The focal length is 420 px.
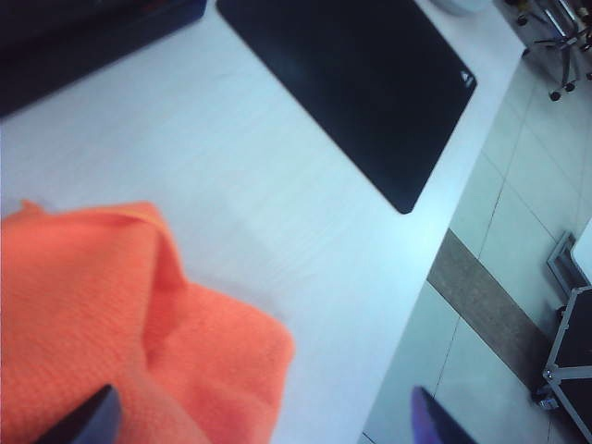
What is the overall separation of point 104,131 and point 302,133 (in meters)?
0.169

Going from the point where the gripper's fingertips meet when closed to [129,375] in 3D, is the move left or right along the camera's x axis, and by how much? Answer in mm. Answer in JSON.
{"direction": "left", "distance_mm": 36}

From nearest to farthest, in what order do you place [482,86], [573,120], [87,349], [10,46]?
[87,349]
[10,46]
[482,86]
[573,120]

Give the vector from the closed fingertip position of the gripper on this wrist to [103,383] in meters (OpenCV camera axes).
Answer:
(-0.040, 0.002, 0.010)

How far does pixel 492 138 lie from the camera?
7.361 ft

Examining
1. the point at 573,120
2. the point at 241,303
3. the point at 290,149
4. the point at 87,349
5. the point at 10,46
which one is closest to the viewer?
the point at 87,349

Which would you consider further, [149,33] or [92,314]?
[149,33]

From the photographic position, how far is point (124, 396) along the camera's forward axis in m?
0.108

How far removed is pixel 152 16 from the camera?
0.299m

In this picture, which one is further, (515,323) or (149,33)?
(515,323)

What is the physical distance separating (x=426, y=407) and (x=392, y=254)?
31.9 cm

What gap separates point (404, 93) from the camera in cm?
50.0

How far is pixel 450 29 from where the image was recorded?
0.630 m

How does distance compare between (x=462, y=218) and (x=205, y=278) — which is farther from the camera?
(x=462, y=218)

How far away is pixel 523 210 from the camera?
217.0cm

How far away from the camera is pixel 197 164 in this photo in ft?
1.016

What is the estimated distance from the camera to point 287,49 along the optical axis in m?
0.405

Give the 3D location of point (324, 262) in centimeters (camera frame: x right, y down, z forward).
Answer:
(1.7, 3.3, 34.9)

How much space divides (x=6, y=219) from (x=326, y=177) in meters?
0.242

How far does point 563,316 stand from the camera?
1820 mm

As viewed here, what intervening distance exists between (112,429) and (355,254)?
0.296m

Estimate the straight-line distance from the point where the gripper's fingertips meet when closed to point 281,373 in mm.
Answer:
192

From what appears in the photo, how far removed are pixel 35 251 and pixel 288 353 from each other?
0.182 m

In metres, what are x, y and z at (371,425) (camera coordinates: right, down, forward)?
(0.194, 0.580, 1.213)

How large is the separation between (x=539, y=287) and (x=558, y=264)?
23.6cm

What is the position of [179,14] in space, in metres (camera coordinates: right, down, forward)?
(-0.095, -0.161, 0.325)

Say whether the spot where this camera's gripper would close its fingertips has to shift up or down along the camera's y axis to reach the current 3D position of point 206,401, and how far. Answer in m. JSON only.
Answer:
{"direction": "down", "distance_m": 0.065}
